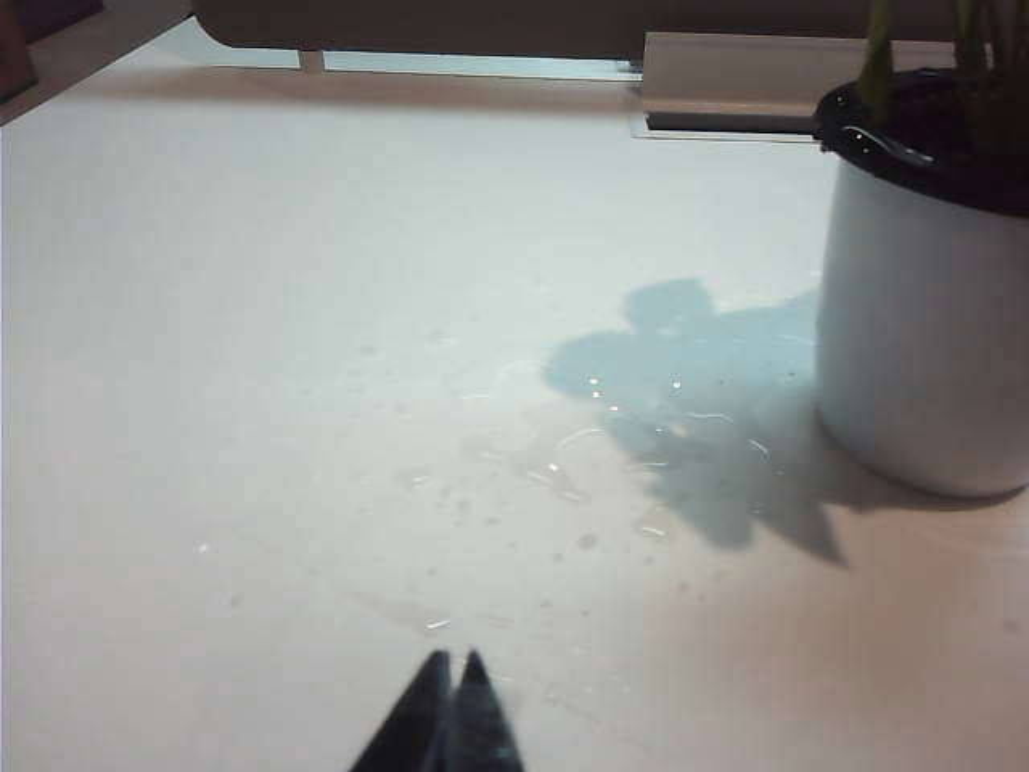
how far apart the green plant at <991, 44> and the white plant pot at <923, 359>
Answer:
97 millimetres
